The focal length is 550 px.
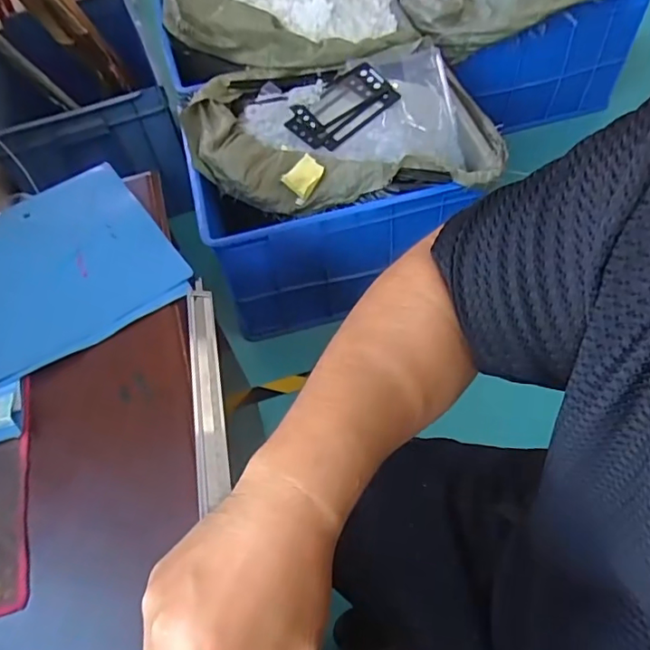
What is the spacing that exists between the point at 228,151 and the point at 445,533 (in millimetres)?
867

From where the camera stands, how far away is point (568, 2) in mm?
1293

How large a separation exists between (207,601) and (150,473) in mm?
347

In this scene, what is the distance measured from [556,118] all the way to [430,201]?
2.625 feet

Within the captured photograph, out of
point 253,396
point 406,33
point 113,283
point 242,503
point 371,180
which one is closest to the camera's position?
point 242,503

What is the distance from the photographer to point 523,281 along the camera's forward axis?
281 mm

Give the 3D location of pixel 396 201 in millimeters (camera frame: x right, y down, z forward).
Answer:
(133, -228, 1026)

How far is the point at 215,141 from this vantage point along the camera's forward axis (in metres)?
1.124

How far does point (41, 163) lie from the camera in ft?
4.246

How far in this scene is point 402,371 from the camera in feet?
1.013

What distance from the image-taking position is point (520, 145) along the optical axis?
5.404 feet

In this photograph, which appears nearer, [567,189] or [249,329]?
[567,189]

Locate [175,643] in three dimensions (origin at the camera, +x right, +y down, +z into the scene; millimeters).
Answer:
(-61, 131, 219)

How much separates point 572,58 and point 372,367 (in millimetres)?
1464

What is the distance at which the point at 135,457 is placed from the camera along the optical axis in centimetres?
54.3

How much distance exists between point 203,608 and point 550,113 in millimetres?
1681

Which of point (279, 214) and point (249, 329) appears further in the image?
point (249, 329)

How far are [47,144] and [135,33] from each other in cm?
45.5

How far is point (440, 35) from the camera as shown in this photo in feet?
4.349

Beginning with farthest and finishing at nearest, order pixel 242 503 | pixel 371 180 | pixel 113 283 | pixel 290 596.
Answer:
pixel 371 180, pixel 113 283, pixel 242 503, pixel 290 596

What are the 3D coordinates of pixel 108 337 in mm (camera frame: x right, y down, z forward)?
(-218, 13, 551)

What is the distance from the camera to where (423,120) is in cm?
113.7
